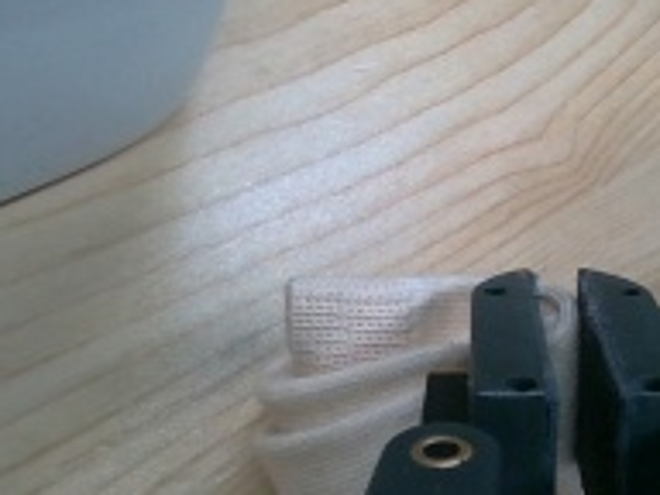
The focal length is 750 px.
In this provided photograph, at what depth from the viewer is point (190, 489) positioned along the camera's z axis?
11.7 centimetres

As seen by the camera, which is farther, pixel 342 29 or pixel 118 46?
pixel 342 29

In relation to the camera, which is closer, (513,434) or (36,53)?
(513,434)

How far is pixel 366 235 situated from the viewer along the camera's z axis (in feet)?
0.485

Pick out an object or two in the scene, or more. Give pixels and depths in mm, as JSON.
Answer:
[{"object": "sock", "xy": [345, 345], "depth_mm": 111}]

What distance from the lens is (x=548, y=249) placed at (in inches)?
6.29

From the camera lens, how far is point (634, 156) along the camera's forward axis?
18.4cm

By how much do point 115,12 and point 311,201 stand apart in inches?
2.17

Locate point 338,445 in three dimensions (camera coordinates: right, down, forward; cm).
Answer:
(0.1, 2.6, 10.0)

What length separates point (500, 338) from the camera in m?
0.086

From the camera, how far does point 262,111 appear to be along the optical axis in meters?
0.156

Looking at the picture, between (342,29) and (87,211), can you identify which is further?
(342,29)

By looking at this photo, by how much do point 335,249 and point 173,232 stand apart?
29mm

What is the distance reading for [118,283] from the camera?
130 millimetres

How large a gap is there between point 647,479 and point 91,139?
0.320ft

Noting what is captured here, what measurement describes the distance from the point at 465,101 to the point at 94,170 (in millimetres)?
82

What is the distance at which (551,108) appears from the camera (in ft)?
0.598

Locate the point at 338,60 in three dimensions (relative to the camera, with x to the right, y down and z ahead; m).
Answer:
(0.003, -0.041, 0.169)
